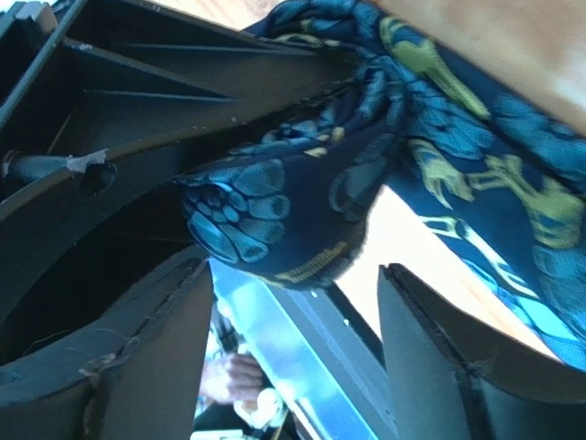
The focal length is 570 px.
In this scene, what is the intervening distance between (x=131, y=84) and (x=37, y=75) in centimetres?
2.3

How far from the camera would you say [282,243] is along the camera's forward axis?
0.14m

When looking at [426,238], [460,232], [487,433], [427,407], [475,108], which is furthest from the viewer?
[426,238]

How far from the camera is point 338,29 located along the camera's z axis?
0.517ft

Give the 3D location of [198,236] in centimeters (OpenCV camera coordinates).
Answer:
(-2.5, 0.4, 15.1)

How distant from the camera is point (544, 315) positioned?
14.5 cm

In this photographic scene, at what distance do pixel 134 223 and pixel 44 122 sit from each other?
0.04 metres

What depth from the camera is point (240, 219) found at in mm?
139

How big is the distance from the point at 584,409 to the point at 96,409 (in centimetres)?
5.2

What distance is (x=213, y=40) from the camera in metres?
0.16

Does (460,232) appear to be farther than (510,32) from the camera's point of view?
Yes

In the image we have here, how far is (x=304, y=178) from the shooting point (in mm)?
134

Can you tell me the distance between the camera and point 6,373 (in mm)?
78

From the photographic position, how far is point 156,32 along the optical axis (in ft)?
0.53

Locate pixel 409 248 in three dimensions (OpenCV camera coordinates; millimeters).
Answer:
(44, 10, 215)

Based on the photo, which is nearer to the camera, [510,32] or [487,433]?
[487,433]

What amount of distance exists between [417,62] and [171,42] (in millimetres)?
71

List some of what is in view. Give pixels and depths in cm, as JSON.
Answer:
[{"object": "table", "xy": [585, 8], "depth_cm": 9.9}]
